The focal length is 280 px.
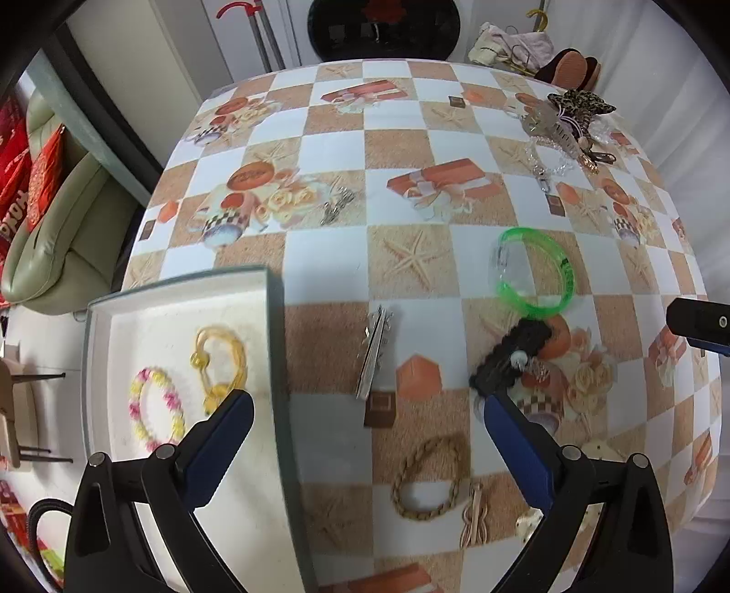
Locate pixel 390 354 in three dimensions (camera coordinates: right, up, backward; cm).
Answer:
(1.5, -2.9, -18.9)

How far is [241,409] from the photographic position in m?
0.097

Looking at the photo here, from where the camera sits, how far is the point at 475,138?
0.247 metres

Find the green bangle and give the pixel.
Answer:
(536, 274)

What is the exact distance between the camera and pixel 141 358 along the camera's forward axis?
189 mm

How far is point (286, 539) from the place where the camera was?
0.147 m

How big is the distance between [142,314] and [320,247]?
18.4 centimetres

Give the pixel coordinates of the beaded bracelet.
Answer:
[155,413]

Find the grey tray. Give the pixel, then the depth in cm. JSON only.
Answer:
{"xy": [276, 365], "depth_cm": 16.6}

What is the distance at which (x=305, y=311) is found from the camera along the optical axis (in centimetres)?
20.0

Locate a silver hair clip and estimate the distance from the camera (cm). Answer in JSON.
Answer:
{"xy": [375, 358], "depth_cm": 18.6}

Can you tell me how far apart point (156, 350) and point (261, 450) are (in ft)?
0.419

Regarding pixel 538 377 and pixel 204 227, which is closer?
pixel 538 377

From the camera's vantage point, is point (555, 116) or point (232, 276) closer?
point (232, 276)

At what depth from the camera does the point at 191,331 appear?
195 mm

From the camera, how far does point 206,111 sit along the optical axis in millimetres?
293

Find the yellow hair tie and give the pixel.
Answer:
(219, 363)

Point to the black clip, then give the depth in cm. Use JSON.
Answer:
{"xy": [511, 361], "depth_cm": 17.2}

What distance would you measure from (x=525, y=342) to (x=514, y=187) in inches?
6.01

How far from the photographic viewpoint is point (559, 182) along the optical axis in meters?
0.229

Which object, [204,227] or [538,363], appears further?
[204,227]

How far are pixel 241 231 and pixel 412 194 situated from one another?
15.4cm

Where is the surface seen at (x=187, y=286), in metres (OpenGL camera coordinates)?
(-0.140, 0.019, -0.185)
